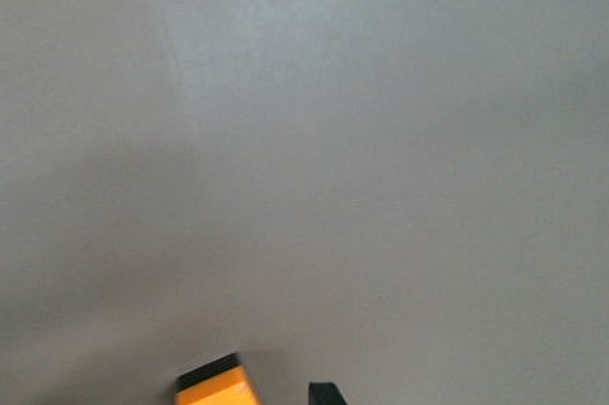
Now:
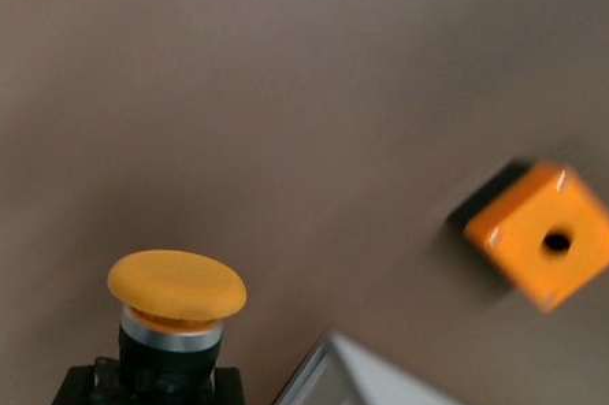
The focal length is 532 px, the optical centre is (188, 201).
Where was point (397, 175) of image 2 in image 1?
[148, 338]
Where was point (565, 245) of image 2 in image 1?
out of view
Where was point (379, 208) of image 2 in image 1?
[129, 357]
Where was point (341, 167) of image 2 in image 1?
[109, 319]
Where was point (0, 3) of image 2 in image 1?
out of view
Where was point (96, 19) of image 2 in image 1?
out of view
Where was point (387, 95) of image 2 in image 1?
[156, 279]
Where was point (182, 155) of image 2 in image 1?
out of view
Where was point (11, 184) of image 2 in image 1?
out of view
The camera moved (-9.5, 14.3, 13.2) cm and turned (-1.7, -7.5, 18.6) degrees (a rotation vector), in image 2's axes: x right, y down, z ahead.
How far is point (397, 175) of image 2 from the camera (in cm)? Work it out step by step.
In image 1: (148, 338)
Lens distortion: small
With the camera's turn undone = (148, 338) rotated by (1.7, 7.5, -18.6) degrees = (260, 316)
Parallax in y = 316 - 175 = 141 px
Pixels from centre = 316 - 201 = 115 px
Depth = (focal length × move down - pixels from centre × move ahead) / parallax = (532 × 14.3 - 115 × 13.2) / 141 = (7607.6 - 1518) / 141 = 6089.6 / 141 = 43.2 cm
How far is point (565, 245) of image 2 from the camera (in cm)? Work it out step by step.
In image 1: out of view, so can't triangulate
Estimated depth ≈ 37.9 cm
